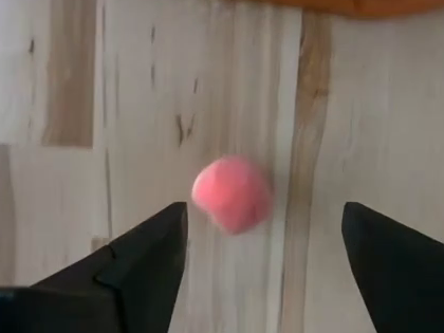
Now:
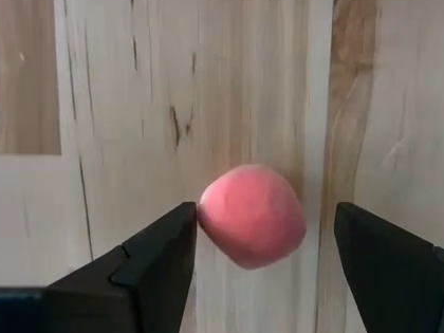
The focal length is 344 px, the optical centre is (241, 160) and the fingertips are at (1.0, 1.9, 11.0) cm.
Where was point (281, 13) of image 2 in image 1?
[261, 49]
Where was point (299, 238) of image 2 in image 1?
[269, 213]
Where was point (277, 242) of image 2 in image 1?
[252, 213]
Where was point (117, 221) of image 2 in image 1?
[133, 199]
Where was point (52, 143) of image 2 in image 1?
[86, 139]
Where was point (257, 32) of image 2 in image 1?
[243, 63]
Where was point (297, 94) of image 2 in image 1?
[271, 109]
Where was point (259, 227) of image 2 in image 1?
[239, 205]
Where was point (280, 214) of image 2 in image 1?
[255, 194]
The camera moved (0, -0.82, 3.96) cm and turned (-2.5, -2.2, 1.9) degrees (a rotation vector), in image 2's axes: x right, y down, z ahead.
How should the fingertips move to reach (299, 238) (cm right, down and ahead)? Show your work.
Match in image 1: (269, 213)
Lens distortion: small
With the camera's turn undone = (269, 213) rotated by (2.5, 2.2, -1.9) degrees = (284, 197)
Disparity in y = 197 − 238 = -41 px
Pixels from centre = 197 − 160 = 37 px
Depth = (focal length × move down − pixels from centre × move ahead) / disparity = (344 × (-0.82) − 37 × 3.96) / (-41) = (-282.08 − 146.52) / (-41) = -428.6 / (-41) = 10.5 cm
Right of the camera = (x − centre x) × depth / focal length = (299 − 241) × 10.5 / 344 = 1.8 cm
Down from the camera = (y − centre y) × depth / focal length = (238 − 160) × 10.5 / 344 = 2.4 cm
Offset = (right, down, depth) − fingertips = (1.8, 2.4, 10.5) − (1.0, 1.9, 11.0) = (0.8, 0.5, -0.5) cm
Between the fingers? yes
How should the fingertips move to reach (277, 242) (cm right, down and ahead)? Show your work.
Match in image 1: (252, 213)
Lens distortion: small
With the camera's turn undone = (252, 213) rotated by (2.5, 2.2, -1.9) degrees = (267, 197)
Disparity in y = 197 − 242 = -45 px
Pixels from centre = 197 − 160 = 37 px
Depth = (focal length × move down − pixels from centre × move ahead) / disparity = (344 × (-0.82) − 37 × 3.96) / (-45) = (-282.08 − 146.52) / (-45) = -428.6 / (-45) = 9.5 cm
Right of the camera = (x − centre x) × depth / focal length = (277 − 241) × 9.5 / 344 = 1.0 cm
Down from the camera = (y − centre y) × depth / focal length = (242 − 160) × 9.5 / 344 = 2.3 cm
Offset = (right, down, depth) − fingertips = (1.0, 2.3, 9.5) − (1.0, 1.9, 11.0) = (0.0, 0.4, -1.5) cm
Between the fingers? yes
